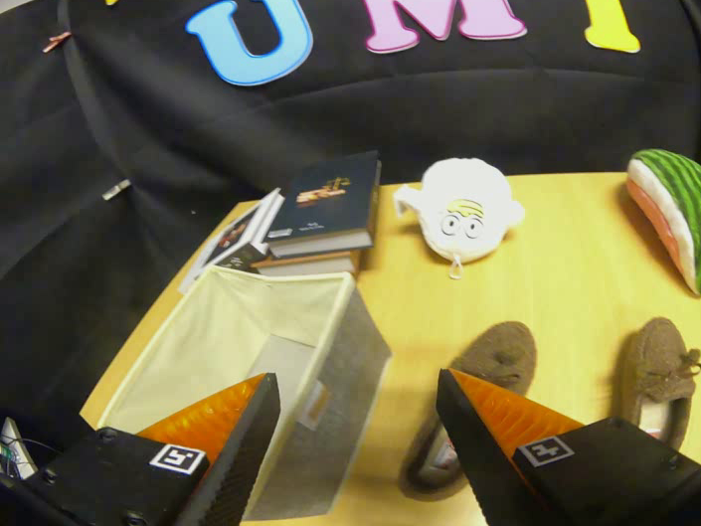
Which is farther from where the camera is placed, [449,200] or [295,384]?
[449,200]

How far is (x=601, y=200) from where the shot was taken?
1.554 ft

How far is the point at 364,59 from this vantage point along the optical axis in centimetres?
59.2

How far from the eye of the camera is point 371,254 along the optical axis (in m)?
0.569

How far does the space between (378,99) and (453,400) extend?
73.8 centimetres

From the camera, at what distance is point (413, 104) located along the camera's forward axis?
0.657 metres

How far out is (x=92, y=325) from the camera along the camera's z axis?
79.1 cm

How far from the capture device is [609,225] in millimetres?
424

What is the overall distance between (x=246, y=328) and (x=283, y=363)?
74 mm

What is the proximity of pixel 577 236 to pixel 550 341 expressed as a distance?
22.8cm

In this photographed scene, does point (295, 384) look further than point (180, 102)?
No

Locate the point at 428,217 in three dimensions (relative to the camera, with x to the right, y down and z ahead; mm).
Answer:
(117, -79, 478)

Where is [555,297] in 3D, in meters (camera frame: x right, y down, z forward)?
(0.274, 0.058, 0.375)

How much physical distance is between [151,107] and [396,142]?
29.50 inches

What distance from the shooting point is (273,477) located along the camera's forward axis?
6.53 inches

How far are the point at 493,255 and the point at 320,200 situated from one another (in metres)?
0.294

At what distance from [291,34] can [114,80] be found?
2.094 ft

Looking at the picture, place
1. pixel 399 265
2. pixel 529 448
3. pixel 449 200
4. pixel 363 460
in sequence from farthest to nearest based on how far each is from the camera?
pixel 399 265 > pixel 449 200 > pixel 363 460 > pixel 529 448

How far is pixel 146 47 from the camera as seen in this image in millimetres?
586

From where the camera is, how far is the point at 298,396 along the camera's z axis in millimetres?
199

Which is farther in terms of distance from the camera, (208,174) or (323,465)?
(208,174)

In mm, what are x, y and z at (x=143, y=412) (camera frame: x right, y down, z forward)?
(-210, 177, 248)

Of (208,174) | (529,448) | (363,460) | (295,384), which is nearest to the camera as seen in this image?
(529,448)
